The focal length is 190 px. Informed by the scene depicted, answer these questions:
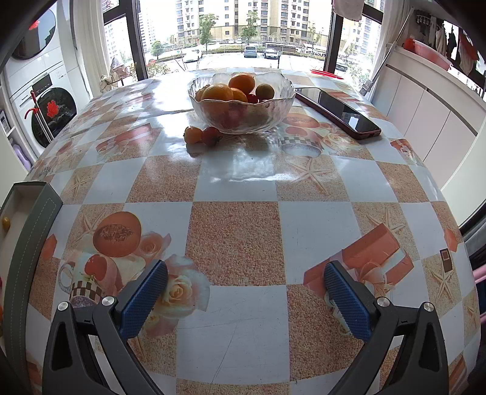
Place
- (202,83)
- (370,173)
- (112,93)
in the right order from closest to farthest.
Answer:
(370,173) → (202,83) → (112,93)

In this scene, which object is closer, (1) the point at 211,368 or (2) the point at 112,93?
(1) the point at 211,368

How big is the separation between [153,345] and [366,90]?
1.868m

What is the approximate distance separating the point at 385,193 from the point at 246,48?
3.266 metres

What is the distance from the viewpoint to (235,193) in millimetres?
149

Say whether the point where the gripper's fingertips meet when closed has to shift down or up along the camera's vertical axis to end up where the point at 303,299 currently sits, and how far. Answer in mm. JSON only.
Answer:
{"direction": "down", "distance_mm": 22}

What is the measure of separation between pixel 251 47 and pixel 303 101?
3.021 m

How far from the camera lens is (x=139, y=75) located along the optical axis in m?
1.201

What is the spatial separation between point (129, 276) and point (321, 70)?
2.096 m

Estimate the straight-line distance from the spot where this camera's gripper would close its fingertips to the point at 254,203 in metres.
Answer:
0.041

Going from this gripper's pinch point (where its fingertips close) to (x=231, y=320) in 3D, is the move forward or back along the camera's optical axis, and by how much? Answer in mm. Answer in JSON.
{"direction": "back", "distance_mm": 35}

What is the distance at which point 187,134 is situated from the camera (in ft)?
0.596

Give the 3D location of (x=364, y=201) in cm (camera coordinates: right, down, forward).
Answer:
(10.9, -0.6, 14.6)

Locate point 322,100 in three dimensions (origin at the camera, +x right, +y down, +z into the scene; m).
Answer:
(0.128, -0.176, 0.254)

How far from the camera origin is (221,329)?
92 millimetres

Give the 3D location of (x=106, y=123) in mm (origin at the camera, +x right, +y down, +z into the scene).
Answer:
(-256, -157, 251)

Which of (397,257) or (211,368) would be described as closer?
(211,368)

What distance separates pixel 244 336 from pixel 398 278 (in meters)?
0.122

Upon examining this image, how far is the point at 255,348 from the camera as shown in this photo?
8.5cm

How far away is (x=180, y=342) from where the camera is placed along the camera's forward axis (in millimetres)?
85

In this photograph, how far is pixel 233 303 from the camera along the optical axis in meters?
0.101

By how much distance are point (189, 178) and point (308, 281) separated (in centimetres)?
12.6

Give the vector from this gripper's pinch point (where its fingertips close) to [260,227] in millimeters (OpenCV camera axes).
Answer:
(11, -21, 2)

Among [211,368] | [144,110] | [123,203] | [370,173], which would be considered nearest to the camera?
[211,368]

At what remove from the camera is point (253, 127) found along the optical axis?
186mm

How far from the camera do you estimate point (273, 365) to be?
78 millimetres

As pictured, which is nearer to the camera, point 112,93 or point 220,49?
point 112,93
